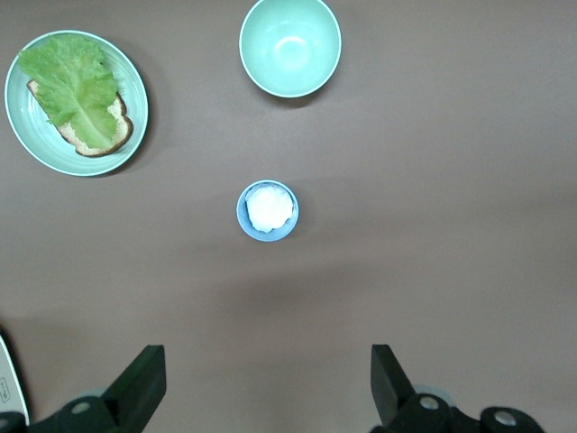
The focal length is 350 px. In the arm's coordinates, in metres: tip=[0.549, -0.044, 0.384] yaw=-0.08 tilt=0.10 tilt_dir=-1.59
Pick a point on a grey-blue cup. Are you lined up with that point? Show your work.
Grey-blue cup: at (268, 210)
Spot straight below the gripper: (282, 216)
Gap right in the picture ~ -0.021 m
Gap up in the picture ~ 0.008 m
Picture right, in the arm's axes = (cos(yaw), sin(yaw)) = (cos(-0.08), sin(-0.08)) = (0.997, -0.080)
Picture up, in the arm's axes = (-sin(yaw), cos(yaw)) = (0.080, 0.997)
Move = gap right * picture right + gap up * picture up = -0.021 * (0.997, -0.080) + 0.008 * (0.080, 0.997) = (-0.020, 0.010) m
New position = tip + move = (0.549, -0.044) + (-0.020, 0.010) = (0.529, -0.034) m
Length of the move = sqrt((-0.020)**2 + 0.010**2) = 0.022 m
Lined up (within 0.02 m)? 0.022 >= 0.02, so no
